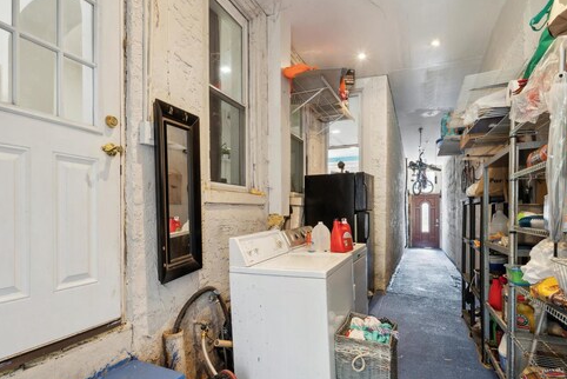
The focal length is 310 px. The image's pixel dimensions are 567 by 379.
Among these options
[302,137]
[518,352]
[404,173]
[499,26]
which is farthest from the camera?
[404,173]

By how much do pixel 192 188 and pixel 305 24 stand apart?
2364 millimetres

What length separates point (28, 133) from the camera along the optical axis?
3.65ft

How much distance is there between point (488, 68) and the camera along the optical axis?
3883 millimetres

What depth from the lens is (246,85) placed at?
2.91 metres

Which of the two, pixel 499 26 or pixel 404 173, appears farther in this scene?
pixel 404 173

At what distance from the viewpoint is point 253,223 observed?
271 cm

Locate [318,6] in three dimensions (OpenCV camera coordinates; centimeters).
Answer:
(31, -171, 307)

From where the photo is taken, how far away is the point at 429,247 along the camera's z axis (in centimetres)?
1144

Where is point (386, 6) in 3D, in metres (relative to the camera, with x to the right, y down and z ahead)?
(0.94, -1.69, 3.11)

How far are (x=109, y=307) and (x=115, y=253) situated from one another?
0.84 feet

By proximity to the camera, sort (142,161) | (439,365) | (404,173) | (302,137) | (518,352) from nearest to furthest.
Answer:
(142,161)
(518,352)
(439,365)
(302,137)
(404,173)

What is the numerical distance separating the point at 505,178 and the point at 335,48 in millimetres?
2338

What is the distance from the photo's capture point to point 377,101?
487 cm

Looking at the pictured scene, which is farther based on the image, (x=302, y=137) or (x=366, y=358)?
(x=302, y=137)

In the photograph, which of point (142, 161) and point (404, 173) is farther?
point (404, 173)

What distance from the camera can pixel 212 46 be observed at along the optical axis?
2.54 metres

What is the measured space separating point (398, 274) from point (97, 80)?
594cm

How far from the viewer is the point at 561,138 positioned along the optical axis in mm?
1251

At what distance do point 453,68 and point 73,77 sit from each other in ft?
15.4

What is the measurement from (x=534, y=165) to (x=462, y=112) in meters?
1.63

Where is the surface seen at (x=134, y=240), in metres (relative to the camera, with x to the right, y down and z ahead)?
(-0.76, 0.26, 1.50)

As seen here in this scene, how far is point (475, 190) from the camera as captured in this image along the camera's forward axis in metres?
2.87
